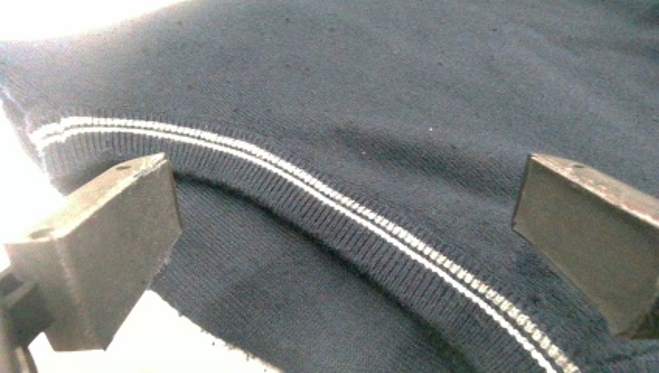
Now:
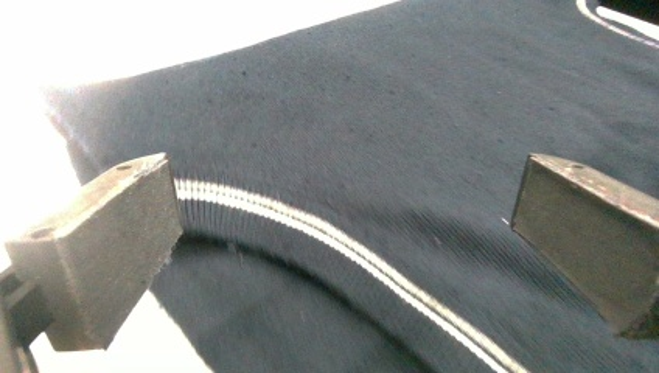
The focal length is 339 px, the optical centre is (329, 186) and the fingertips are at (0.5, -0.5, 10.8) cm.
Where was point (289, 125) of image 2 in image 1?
[226, 67]
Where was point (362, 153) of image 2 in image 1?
[297, 85]
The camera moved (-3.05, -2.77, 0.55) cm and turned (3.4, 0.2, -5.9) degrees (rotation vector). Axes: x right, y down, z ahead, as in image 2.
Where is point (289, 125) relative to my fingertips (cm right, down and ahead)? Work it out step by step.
Match in image 1: (226, 67)
Lens distortion: small
With the camera's turn undone = (226, 67) rotated by (-3.4, -0.2, 5.9) degrees = (238, 79)
Disparity in x = 238 - 289 = -51 px
Pixels from centre = 238 - 329 = -91 px
Depth = (focal length * move right - pixels from centre * move ahead) / disparity = (339 * (-3.05) - (-91) * 0.55) / (-51) = (-1033.95 - (-50.05)) / (-51) = -983.9 / (-51) = 19.3 cm
Right of the camera = (x - centre x) * depth / focal length = (289 - 329) * 19.3 / 339 = -2.3 cm
Down from the camera = (y - centre y) * depth / focal length = (125 - 186) * 19.3 / 339 = -3.5 cm
From the fingertips = (right, down, depth) - fingertips = (-2.3, -3.5, 19.3) - (0.5, -0.5, 10.8) = (-2.8, -3.0, 8.5) cm
Would closing now pinch that exact spot? no
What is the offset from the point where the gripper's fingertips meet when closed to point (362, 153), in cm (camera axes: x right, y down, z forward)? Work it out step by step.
Match in image 1: (297, 85)
Lens distortion: small
With the camera's turn undone = (297, 85) rotated by (-3.4, -0.2, 5.9) degrees = (306, 104)
Disparity in x = 306 - 362 = -56 px
Pixels from centre = 306 - 329 = -23 px
Depth = (focal length * move right - pixels from centre * move ahead) / disparity = (339 * (-3.05) - (-23) * 0.55) / (-56) = (-1033.95 - (-12.65)) / (-56) = -1021.3 / (-56) = 18.2 cm
Right of the camera = (x - centre x) * depth / focal length = (362 - 329) * 18.2 / 339 = 1.8 cm
Down from the camera = (y - centre y) * depth / focal length = (153 - 186) * 18.2 / 339 = -1.8 cm
From the fingertips = (right, down, depth) - fingertips = (1.8, -1.8, 18.2) - (0.5, -0.5, 10.8) = (1.3, -1.3, 7.4) cm
Would closing now pinch that exact spot? no
